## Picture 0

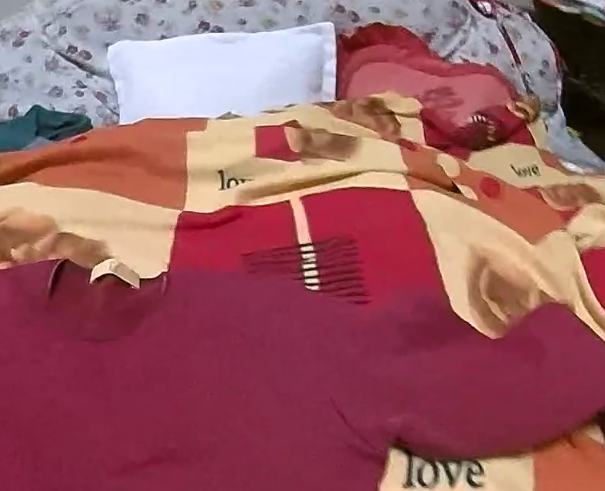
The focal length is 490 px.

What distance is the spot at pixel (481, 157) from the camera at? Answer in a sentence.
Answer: Relative to the camera, the spot at pixel (481, 157) sits at a depth of 79.1 cm.
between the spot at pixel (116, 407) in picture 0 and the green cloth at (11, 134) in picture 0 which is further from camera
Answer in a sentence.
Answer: For the spot at pixel (116, 407) in picture 0 versus the green cloth at (11, 134) in picture 0, the deeper object is the green cloth at (11, 134) in picture 0.
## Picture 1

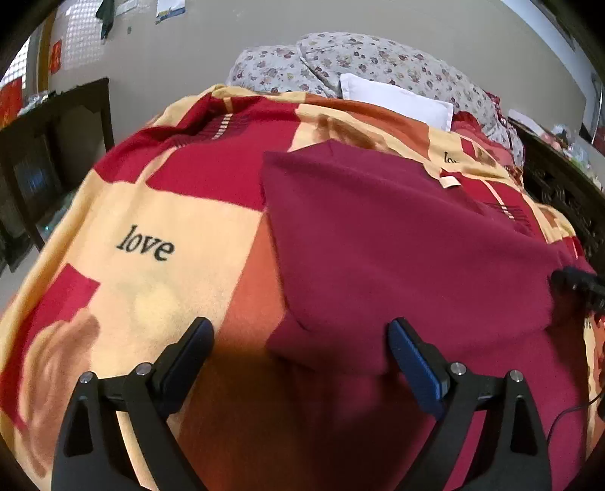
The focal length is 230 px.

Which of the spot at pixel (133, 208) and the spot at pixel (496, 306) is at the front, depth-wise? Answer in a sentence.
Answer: Looking at the spot at pixel (133, 208) and the spot at pixel (496, 306), what sits nearer the lens is the spot at pixel (496, 306).
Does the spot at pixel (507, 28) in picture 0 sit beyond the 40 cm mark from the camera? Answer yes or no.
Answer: yes
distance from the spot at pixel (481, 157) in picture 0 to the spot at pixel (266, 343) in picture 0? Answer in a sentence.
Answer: The straight-line distance between the spot at pixel (481, 157) in picture 0 and the spot at pixel (266, 343) in picture 0 is 60.1 cm.
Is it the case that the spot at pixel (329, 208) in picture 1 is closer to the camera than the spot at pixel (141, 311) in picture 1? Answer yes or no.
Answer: no
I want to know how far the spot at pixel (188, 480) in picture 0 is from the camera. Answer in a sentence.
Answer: The distance between the camera and the spot at pixel (188, 480) in picture 0 comes out to 27.1 cm.
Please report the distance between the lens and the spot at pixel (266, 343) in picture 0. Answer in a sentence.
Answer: The spot at pixel (266, 343) in picture 0 sits 34.5 cm from the camera.
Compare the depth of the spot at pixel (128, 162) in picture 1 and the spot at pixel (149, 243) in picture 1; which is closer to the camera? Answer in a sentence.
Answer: Of the two, the spot at pixel (128, 162) in picture 1 and the spot at pixel (149, 243) in picture 1, the one nearest the camera is the spot at pixel (149, 243) in picture 1.
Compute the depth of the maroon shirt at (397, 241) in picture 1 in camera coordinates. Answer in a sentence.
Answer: The maroon shirt at (397, 241) in picture 1 appears at a camera distance of 14.1 cm.
